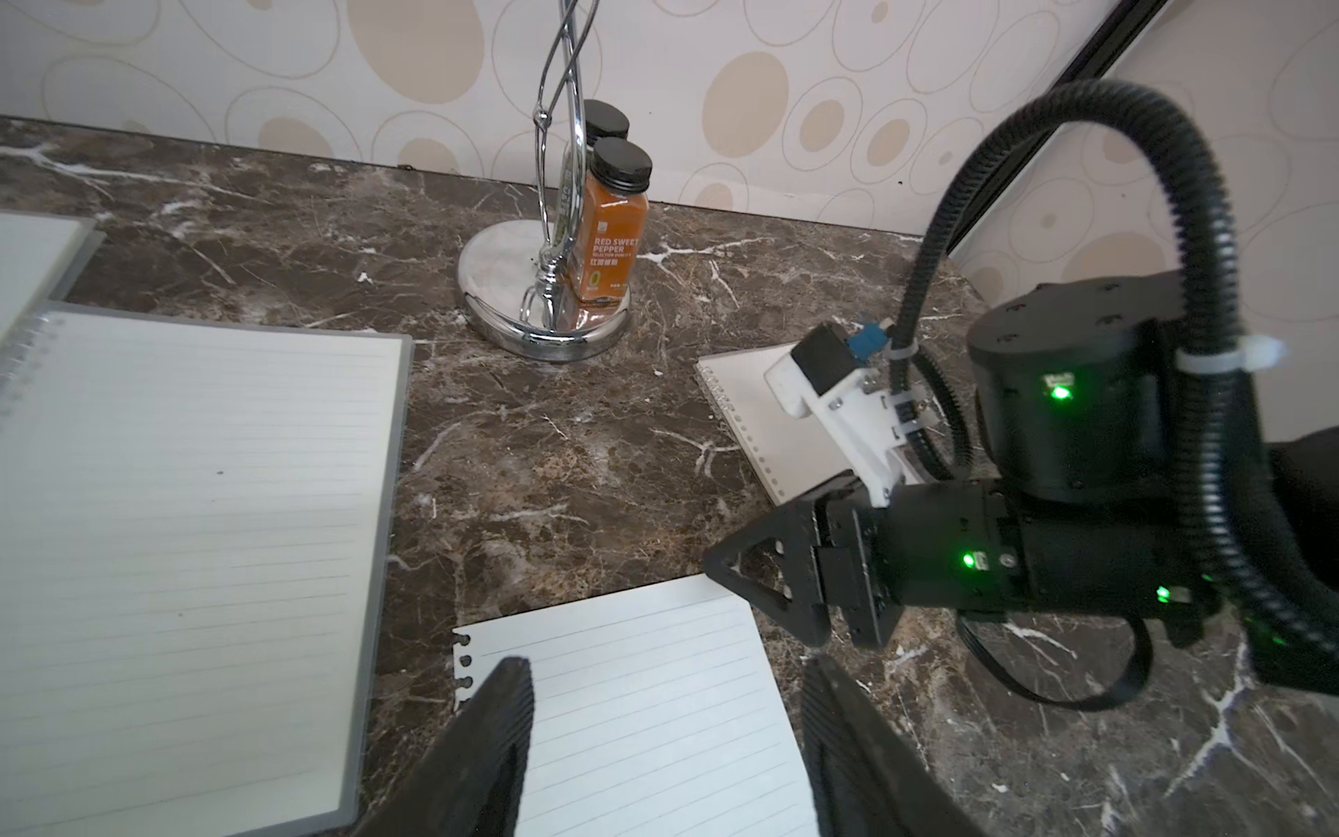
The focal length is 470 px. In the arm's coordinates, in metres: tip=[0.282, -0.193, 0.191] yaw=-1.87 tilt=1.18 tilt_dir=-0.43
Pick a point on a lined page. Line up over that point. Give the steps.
Lined page: at (662, 739)
Where the gripper would land: (551, 767)
Offset right in the picture ≈ 0.056 m
Offset up in the picture ≈ 0.013 m
Picture right, in the arm's axes = (cos(yaw), sin(yaw)) = (cos(-1.87), sin(-1.87)) = (-0.295, -0.956)
Picture up, in the arm's axes = (-sin(yaw), cos(yaw)) = (0.956, -0.295)
Move = offset right × picture right + offset up × picture up = 0.056 × (-0.295, -0.956) + 0.013 × (0.956, -0.295) = (-0.004, -0.057) m
Target = tip + move = (0.282, -0.193) + (-0.004, -0.057) = (0.278, -0.250) m
Length of the move = √((-0.004)² + (-0.057)²) = 0.057 m
Lined up before the move (within 0.02 m)? 0.057 ≥ 0.02, so no
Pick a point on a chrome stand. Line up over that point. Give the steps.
Chrome stand: at (513, 259)
Where the gripper would land: (551, 767)
Offset right in the picture ≈ -0.085 m
Offset up in the picture ≈ 0.319 m
Picture right, in the arm's axes = (cos(yaw), sin(yaw)) = (cos(-1.87), sin(-1.87)) = (-0.295, -0.956)
Picture up, in the arm's axes = (-sin(yaw), cos(yaw)) = (0.956, -0.295)
Move = offset right × picture right + offset up × picture up = -0.085 × (-0.295, -0.956) + 0.319 × (0.956, -0.295) = (0.330, -0.013) m
Target = tip + move = (0.282, -0.193) + (0.330, -0.013) = (0.612, -0.206) m
Length of the move = √(0.330² + (-0.013)²) = 0.330 m
Lined up before the move (within 0.02 m)? 0.330 ≥ 0.02, so no
